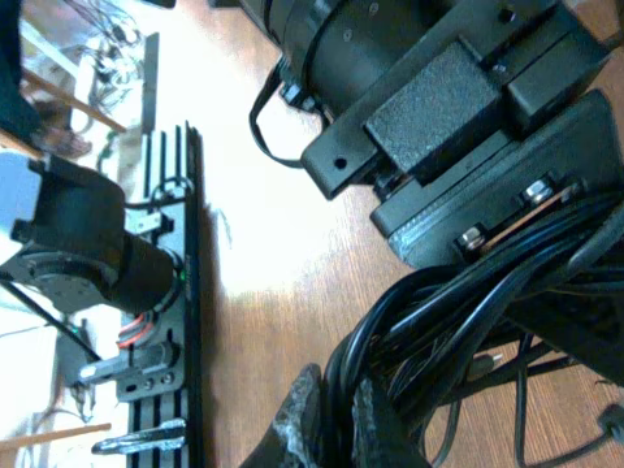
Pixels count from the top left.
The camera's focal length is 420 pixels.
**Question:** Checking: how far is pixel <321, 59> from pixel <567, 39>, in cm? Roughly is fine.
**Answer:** Somewhere around 7 cm.

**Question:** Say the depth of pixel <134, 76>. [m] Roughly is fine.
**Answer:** It's roughly 2.04 m from the lens.

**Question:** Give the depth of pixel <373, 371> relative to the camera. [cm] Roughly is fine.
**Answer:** Somewhere near 10 cm.

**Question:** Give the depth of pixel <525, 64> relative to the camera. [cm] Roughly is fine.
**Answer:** It's roughly 8 cm from the lens.

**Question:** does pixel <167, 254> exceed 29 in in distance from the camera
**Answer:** No

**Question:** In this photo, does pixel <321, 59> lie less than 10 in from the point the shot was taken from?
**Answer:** Yes

